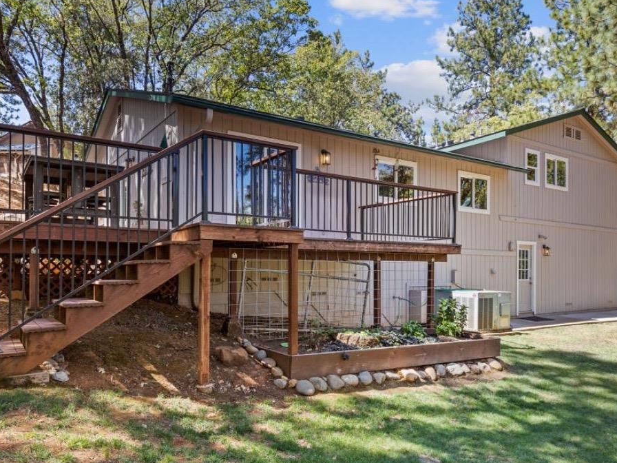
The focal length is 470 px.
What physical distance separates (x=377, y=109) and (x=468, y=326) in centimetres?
2185

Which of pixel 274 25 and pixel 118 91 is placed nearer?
pixel 118 91

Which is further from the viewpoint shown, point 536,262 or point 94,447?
point 536,262

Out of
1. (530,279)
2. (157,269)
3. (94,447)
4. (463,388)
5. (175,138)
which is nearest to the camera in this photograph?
(94,447)

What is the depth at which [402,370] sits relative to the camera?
6221 millimetres

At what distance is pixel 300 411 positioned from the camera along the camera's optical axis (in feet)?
15.3

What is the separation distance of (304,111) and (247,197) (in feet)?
50.5

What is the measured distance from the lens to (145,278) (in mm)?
4667

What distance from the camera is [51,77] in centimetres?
1678

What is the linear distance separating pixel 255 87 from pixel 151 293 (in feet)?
40.8

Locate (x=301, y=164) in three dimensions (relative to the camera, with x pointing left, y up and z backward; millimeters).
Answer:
(124, 1246, -8660)

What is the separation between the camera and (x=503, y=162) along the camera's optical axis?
1236 cm

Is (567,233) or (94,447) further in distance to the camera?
(567,233)

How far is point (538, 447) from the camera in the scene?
4.22 m

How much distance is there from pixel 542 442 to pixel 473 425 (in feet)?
2.02

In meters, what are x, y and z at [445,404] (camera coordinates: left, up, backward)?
(-1.54, -1.94, -5.30)

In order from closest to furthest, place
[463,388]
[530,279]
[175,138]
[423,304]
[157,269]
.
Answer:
[157,269] < [463,388] < [175,138] < [423,304] < [530,279]

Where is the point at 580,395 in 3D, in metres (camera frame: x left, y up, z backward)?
(-3.36, -2.02, -5.83)

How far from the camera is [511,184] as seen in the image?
41.4ft

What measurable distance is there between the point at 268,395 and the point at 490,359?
3789 mm

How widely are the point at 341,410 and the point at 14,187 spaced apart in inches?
824

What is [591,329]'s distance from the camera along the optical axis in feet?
35.1

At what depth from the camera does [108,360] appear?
16.2 ft
